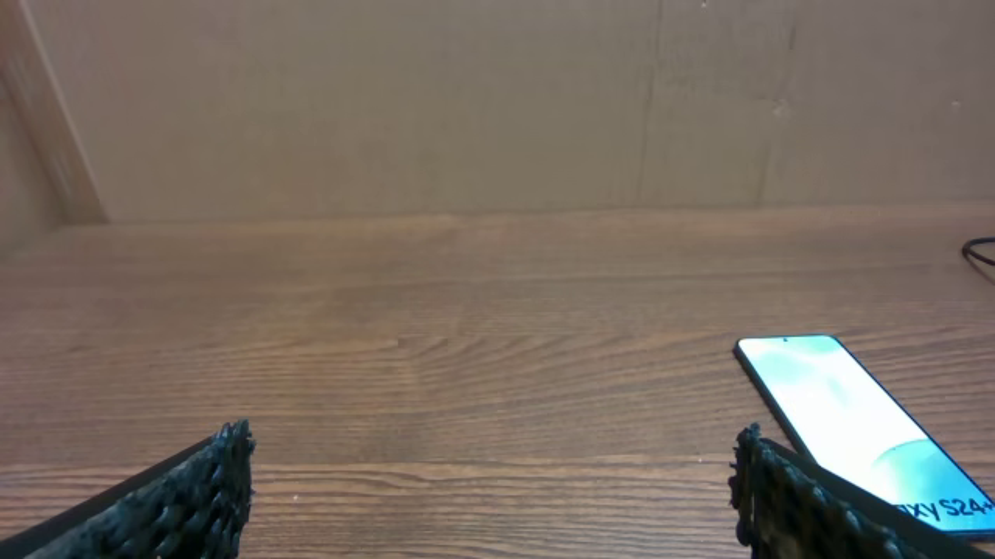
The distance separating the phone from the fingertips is 12 in.
